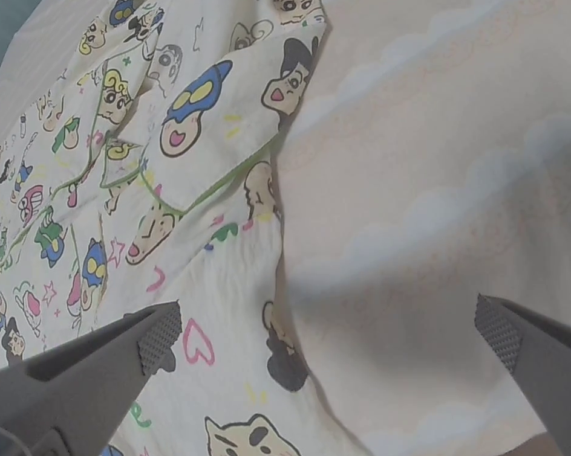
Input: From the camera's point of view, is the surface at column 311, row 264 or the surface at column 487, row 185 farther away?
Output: The surface at column 311, row 264.
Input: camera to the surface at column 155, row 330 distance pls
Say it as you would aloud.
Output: Nine centimetres.
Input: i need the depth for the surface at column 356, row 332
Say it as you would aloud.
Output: Thirteen centimetres.
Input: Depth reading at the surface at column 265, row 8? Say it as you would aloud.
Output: Seventeen centimetres.
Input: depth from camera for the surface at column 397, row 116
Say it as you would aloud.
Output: Thirteen centimetres.
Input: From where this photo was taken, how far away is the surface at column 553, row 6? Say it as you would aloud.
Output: Nine centimetres.
